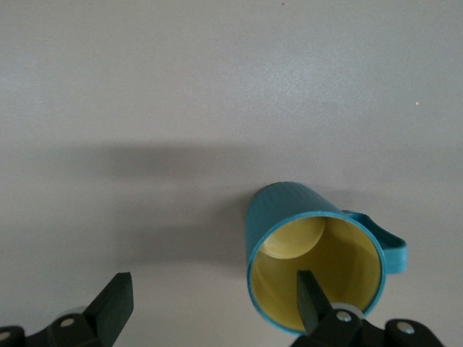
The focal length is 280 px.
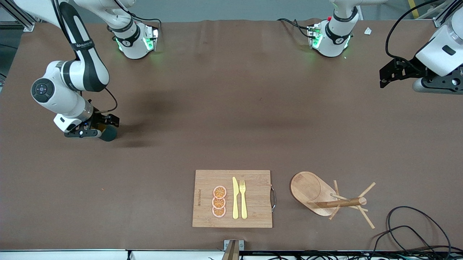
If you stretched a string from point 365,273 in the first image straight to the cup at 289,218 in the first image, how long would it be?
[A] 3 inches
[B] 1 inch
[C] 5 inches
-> A
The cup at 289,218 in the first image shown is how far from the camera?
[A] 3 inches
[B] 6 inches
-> B
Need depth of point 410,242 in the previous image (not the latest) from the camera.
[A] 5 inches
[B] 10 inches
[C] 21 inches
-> B
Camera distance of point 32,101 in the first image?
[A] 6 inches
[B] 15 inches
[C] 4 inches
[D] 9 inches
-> D
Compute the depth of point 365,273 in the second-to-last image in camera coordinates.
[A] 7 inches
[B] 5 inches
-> A
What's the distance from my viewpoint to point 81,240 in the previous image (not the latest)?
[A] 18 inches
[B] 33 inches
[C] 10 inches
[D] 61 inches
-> C
